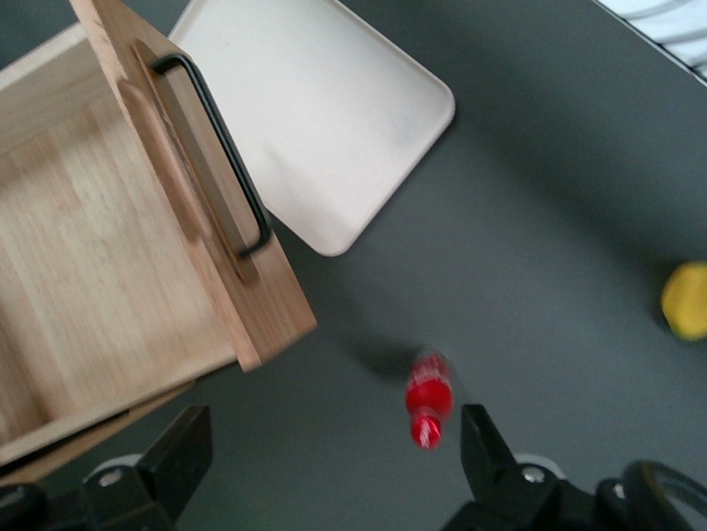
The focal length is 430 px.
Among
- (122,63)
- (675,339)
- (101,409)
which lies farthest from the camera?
(675,339)

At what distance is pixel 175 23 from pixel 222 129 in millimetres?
401

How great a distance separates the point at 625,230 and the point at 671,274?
0.07 meters

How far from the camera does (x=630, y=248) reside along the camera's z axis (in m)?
0.52

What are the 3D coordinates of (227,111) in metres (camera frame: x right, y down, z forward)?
(-0.184, -0.216, 0.592)

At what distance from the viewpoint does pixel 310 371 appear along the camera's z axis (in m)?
0.61

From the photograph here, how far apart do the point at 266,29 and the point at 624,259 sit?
0.55 meters

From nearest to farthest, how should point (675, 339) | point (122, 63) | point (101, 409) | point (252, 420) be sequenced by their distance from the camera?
point (122, 63) → point (101, 409) → point (675, 339) → point (252, 420)

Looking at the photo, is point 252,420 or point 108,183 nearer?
point 108,183

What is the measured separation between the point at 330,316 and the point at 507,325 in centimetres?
23.6

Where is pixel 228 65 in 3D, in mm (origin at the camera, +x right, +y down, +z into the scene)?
(-181, -277, 586)

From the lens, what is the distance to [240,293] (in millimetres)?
305

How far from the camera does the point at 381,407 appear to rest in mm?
592

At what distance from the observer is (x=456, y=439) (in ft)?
1.89

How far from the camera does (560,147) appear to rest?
1.706 feet

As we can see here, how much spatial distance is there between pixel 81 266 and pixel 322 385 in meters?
0.34

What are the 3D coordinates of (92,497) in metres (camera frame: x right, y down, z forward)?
(-0.058, 0.051, 0.092)

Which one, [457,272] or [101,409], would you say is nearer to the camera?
[101,409]

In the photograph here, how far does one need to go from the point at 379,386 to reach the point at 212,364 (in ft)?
1.03

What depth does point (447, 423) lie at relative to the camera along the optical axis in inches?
22.69

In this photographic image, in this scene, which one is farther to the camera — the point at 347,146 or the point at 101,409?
the point at 347,146

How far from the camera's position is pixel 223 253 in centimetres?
30.5

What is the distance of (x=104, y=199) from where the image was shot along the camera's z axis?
1.337 feet
